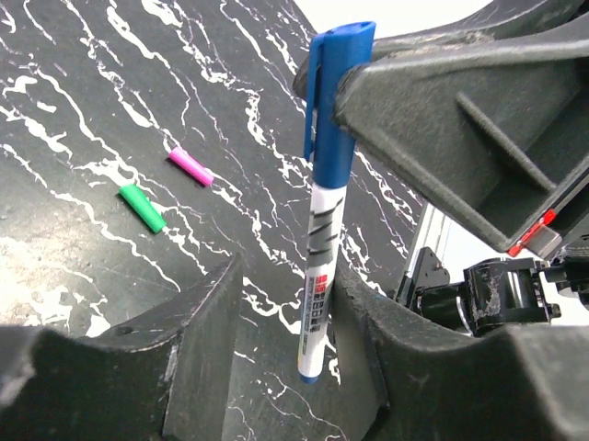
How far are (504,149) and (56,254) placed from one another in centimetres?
25.0

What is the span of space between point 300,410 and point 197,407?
0.28 m

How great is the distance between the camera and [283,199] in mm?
379

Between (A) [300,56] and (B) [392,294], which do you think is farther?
(A) [300,56]

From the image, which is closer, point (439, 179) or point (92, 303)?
point (439, 179)

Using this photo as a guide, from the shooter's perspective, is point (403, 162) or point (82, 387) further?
point (403, 162)

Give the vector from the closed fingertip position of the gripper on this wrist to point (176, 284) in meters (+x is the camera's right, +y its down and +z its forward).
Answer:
(-0.084, 0.028, 0.126)

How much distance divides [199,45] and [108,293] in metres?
0.26

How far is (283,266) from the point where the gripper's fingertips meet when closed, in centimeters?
20.2

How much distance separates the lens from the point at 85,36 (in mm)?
290

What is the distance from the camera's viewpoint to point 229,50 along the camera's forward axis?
1.298ft

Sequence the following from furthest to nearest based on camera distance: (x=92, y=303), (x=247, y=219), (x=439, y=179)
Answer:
(x=247, y=219)
(x=92, y=303)
(x=439, y=179)

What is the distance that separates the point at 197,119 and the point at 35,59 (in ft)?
0.42

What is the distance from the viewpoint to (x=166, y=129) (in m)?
0.31

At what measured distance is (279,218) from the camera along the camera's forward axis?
36.6cm

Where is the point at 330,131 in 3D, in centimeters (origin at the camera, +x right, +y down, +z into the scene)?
(1.1, -2.3, 9.2)

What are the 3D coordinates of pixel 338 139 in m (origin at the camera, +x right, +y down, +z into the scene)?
(0.013, -0.022, 0.093)

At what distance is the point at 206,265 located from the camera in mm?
297

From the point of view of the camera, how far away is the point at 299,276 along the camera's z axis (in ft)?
1.18

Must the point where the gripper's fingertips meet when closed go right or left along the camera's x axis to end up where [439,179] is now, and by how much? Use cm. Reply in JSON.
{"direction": "right", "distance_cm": 4.7}

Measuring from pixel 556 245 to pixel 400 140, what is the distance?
7.3cm

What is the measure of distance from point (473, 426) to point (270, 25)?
50.9 centimetres

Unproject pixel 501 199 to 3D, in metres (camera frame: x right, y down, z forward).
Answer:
(0.070, -0.008, 0.118)

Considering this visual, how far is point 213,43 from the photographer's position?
15.03 inches

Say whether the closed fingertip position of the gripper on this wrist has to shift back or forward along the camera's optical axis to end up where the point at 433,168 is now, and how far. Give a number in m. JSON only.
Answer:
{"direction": "back", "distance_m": 0.045}

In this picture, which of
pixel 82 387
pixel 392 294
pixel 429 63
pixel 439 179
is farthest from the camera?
pixel 392 294

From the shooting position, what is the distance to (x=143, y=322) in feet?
0.27
